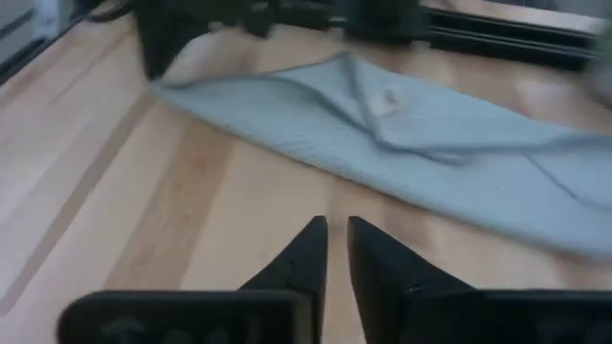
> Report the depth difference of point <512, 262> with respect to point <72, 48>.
About -0.112 meters.
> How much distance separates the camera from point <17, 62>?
Estimated at 0.318 meters.
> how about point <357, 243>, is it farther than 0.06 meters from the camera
Yes.
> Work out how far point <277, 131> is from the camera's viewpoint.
Close to 0.279 meters.
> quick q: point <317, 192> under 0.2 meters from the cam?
No.
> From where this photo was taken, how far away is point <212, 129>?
That's 0.287 meters.
